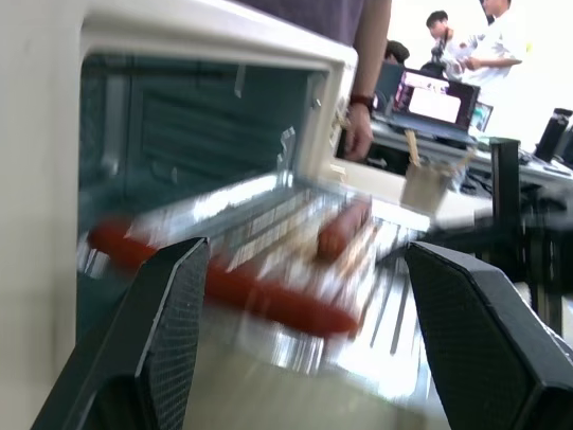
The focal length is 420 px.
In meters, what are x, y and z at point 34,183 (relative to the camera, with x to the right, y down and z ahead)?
(-0.066, -0.008, 0.108)

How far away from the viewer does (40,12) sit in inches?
3.78

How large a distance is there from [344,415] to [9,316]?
0.639 feet

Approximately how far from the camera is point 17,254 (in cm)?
11.3

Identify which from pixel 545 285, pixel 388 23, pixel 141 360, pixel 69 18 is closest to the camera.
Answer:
pixel 141 360

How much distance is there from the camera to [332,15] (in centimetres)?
83.6

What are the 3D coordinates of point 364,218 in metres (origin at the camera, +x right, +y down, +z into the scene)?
(0.053, 0.003, 0.284)

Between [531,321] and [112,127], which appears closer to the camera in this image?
[531,321]

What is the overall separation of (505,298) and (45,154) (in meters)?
0.110

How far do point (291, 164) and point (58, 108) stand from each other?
31.7 cm

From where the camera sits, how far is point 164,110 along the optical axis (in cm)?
40.5

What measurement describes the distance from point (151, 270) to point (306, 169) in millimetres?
347

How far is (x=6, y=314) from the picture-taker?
119 millimetres

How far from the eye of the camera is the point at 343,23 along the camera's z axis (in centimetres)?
86.2

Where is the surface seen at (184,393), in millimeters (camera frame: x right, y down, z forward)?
(-19, 33, 77)

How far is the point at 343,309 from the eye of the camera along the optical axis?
0.503 feet

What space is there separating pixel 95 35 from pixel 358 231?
192 millimetres

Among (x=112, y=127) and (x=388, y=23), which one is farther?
(x=388, y=23)

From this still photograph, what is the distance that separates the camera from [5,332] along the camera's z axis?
121 millimetres

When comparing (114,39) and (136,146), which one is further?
(136,146)

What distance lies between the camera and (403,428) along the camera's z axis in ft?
0.807

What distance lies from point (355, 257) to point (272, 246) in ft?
0.156

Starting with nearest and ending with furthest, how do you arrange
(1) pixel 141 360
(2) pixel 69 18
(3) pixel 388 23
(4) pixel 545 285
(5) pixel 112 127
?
(1) pixel 141 360
(2) pixel 69 18
(4) pixel 545 285
(5) pixel 112 127
(3) pixel 388 23
